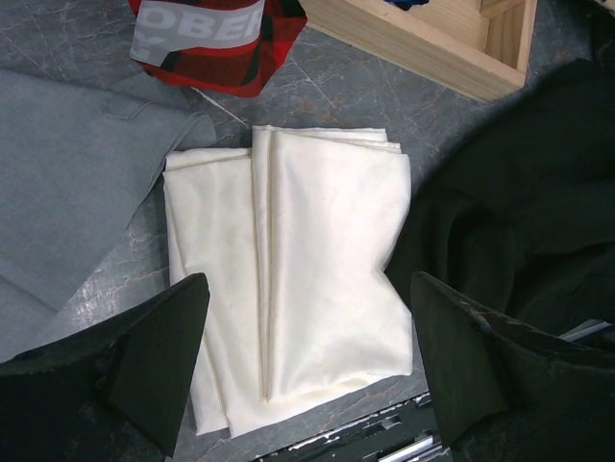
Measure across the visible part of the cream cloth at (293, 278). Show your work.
True size ≈ 24.5 cm
Opposite edges: (283, 131), (303, 411)
Size in pixels = √((303 − 283)² + (411 − 131)²) = 281 px
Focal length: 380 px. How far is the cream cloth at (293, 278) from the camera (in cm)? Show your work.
Distance from the camera = focal length × true size ÷ size in pixels = 380 × 24.5 ÷ 281 = 33.1 cm
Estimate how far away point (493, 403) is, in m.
0.081
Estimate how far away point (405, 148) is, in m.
0.393
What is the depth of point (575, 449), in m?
0.060
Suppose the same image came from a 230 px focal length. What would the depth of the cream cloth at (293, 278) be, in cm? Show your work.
Distance from the camera = focal length × true size ÷ size in pixels = 230 × 24.5 ÷ 281 = 20.1 cm
